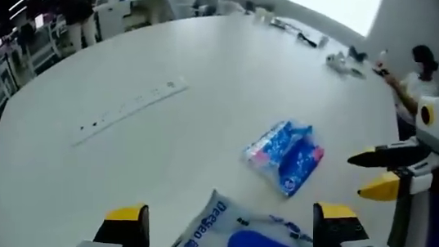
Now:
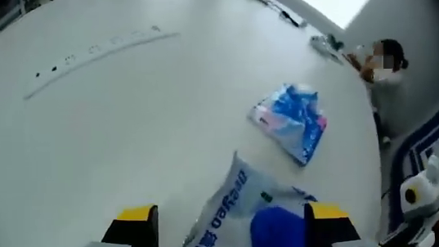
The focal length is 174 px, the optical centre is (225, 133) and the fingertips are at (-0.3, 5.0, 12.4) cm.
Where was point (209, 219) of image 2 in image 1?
[192, 232]
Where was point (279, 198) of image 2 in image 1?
[257, 223]
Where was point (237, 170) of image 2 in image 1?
[215, 201]
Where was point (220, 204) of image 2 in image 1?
[200, 223]
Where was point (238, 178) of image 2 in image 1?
[216, 207]
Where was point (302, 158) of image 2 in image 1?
[286, 190]
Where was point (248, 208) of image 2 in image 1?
[225, 229]
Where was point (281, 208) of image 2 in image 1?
[255, 231]
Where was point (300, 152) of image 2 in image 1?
[284, 184]
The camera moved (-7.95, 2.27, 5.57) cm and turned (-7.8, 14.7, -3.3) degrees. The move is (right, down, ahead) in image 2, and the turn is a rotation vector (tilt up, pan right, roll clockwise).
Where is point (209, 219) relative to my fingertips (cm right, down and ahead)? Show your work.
In image 1: (192, 232)
Lens distortion: too large to triangulate
Depth by eye ~ 12.3 cm
Right of the camera ~ -1.2 cm
Down from the camera ~ 6.7 cm
From the fingertips = (right, down, depth) - fingertips = (-1.2, 6.7, 12.3) - (-0.3, 5.0, 12.4) = (-0.9, 1.7, -0.1) cm
Between the fingers? maybe
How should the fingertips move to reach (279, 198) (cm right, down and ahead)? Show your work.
In image 1: (257, 223)
Lens distortion: significant, but it mostly cancels in the depth
With the camera's turn undone = (257, 223) rotated by (7.8, -14.7, 3.3) degrees = (207, 194)
Disparity in x = 207 - 279 = -72 px
Pixels from centre = 207 - 225 = -18 px
Depth = (focal length * move right - pixels from centre * move ahead) / disparity = (174 * (-7.95) - (-18) * 5.57) / (-72) = (-1383.3 - (-100.26)) / (-72) = -1283.04 / (-72) = 17.8 cm
Right of the camera ~ 6.1 cm
Down from the camera ~ 7.2 cm
From the fingertips = (right, down, depth) - fingertips = (6.1, 7.2, 17.8) - (-0.3, 5.0, 12.4) = (6.4, 2.2, 5.4) cm
Between the fingers? no
